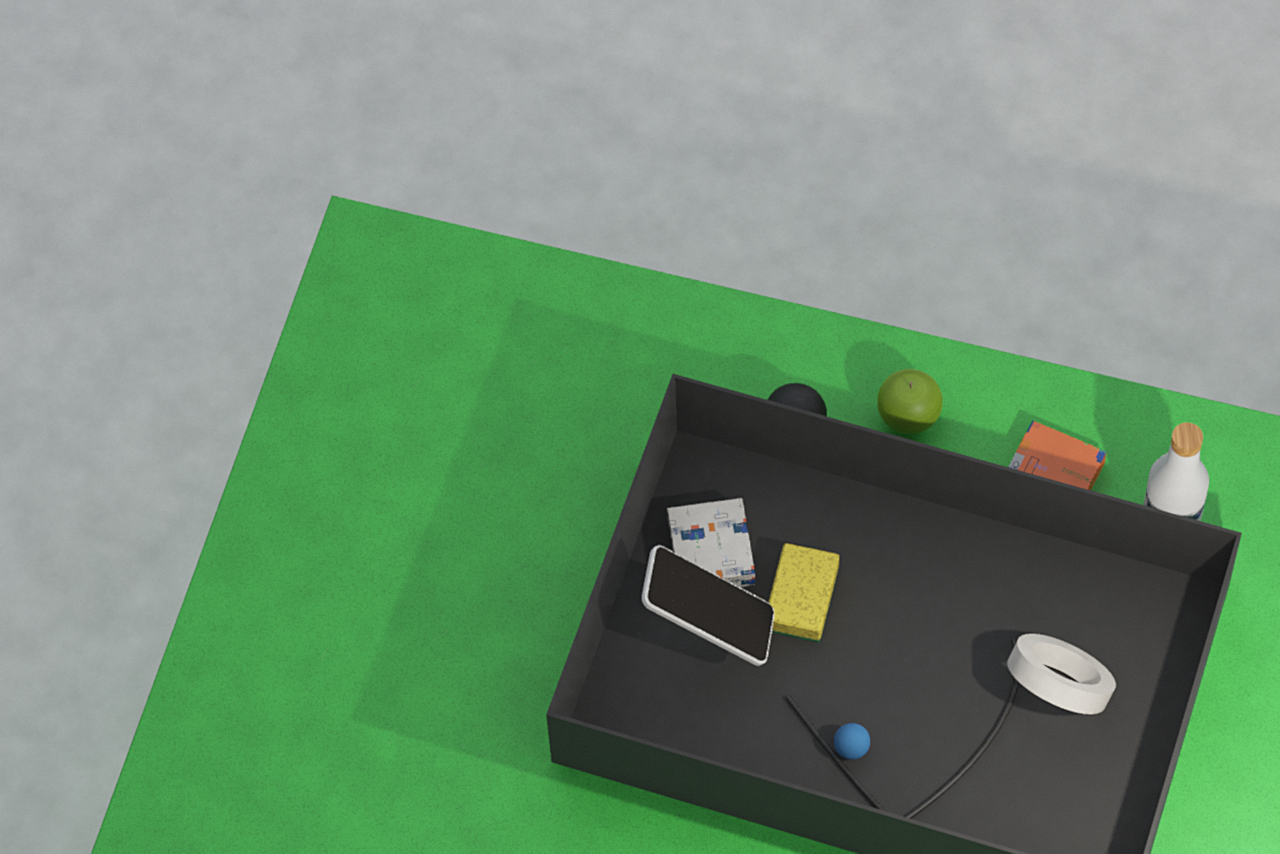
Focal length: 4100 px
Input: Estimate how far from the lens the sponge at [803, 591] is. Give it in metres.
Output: Depth: 4.2 meters.
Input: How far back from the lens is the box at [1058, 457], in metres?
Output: It's roughly 4.3 meters from the lens.
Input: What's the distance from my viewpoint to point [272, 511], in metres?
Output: Roughly 4.3 meters.
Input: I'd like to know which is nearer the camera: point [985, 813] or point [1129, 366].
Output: Point [985, 813].
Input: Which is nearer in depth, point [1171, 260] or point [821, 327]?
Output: The nearer one is point [821, 327].
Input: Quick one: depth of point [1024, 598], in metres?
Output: That's 4.2 meters.
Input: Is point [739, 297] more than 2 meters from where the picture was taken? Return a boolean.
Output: true
